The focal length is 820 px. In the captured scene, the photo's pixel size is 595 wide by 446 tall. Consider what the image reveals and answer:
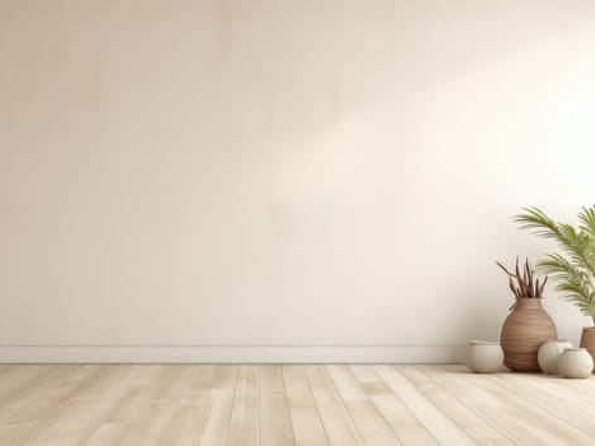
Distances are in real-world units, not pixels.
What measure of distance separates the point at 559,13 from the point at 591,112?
25.1 inches

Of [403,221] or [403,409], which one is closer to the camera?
[403,409]

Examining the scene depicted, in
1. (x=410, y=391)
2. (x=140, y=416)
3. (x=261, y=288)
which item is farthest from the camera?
(x=261, y=288)

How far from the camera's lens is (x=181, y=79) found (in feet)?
16.2

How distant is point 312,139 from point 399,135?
527mm

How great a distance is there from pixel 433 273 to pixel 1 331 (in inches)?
103

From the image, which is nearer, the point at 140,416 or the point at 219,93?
the point at 140,416

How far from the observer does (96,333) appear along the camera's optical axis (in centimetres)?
486

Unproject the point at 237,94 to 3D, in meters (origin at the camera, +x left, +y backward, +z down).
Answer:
(0.36, -4.95, -0.78)

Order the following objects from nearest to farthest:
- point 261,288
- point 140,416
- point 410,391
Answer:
point 140,416
point 410,391
point 261,288

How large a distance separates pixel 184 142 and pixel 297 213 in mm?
812

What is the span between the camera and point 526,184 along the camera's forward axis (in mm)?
5024

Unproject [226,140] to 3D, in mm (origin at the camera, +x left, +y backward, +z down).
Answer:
(433, -4943, -499)

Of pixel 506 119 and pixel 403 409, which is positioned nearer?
pixel 403 409

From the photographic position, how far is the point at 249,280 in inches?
193

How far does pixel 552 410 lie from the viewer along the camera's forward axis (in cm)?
348

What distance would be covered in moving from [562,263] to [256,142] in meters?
1.93

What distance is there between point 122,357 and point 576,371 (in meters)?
2.55

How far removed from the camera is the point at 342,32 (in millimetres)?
4997

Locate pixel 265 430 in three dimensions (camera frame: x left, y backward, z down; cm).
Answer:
(12, -307, 78)

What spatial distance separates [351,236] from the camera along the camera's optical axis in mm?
4965

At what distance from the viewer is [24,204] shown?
488 cm

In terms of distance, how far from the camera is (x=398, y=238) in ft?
16.3
